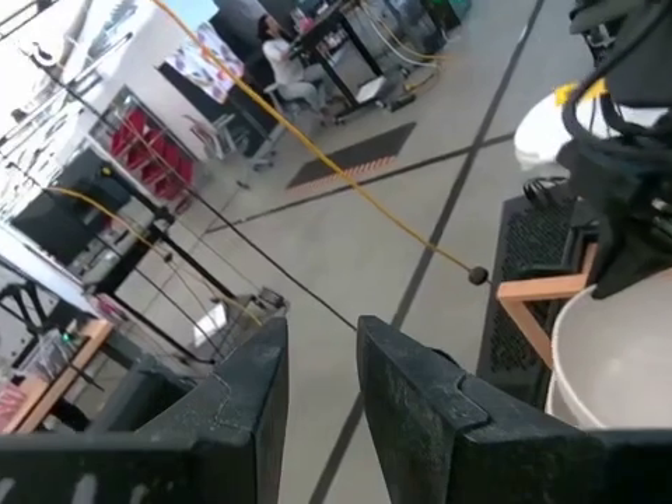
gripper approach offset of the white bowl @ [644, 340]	24.4 centimetres
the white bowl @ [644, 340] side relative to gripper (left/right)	right
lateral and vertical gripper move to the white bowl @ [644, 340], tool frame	29.7 centimetres to the right, 14.6 centimetres down
